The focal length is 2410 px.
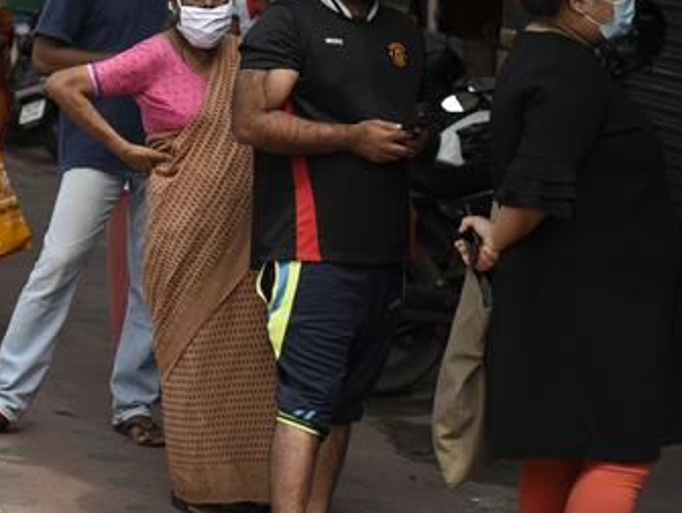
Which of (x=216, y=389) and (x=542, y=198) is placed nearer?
(x=542, y=198)

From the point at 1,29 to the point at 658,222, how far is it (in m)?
5.72

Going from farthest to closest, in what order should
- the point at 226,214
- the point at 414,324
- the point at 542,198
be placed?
the point at 414,324, the point at 226,214, the point at 542,198

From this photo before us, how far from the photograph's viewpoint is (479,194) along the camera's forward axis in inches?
345

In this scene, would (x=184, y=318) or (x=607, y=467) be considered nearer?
(x=607, y=467)

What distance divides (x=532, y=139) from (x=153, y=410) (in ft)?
9.77

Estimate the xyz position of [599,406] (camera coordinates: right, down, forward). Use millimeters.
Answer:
(601, 348, 5637)

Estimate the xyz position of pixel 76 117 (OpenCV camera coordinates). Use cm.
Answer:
(-77, -41, 700)

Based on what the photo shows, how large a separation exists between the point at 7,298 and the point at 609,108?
5606 millimetres

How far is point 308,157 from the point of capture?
6.16 metres

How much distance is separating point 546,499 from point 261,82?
1.27 m

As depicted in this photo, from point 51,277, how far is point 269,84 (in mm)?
1824

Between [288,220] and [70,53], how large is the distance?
176cm

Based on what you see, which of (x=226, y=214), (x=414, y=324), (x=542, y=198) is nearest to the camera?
(x=542, y=198)

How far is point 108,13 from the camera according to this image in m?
7.72

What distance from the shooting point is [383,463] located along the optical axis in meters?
8.06

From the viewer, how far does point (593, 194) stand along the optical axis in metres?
5.60

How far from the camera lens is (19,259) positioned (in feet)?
39.0

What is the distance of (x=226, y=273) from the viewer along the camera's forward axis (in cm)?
683

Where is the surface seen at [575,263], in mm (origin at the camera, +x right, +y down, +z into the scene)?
(544, 16, 5621)

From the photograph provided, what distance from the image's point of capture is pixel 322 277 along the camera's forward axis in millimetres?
6166

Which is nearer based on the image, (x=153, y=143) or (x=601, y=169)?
(x=601, y=169)

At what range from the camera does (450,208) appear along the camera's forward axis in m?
8.79
